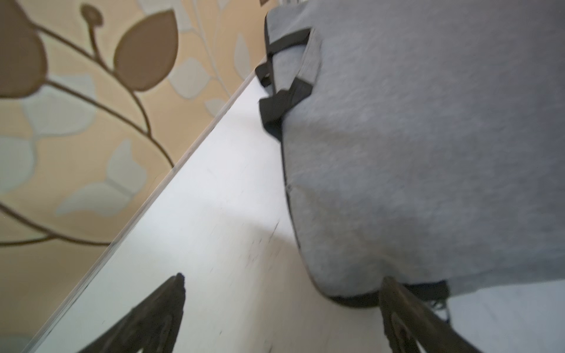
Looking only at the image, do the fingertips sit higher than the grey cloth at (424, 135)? no
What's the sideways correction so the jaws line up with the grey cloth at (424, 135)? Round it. right 0.10 m
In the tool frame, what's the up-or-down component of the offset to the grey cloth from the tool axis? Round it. up 0.05 m
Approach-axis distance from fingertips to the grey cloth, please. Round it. around 0.07 m
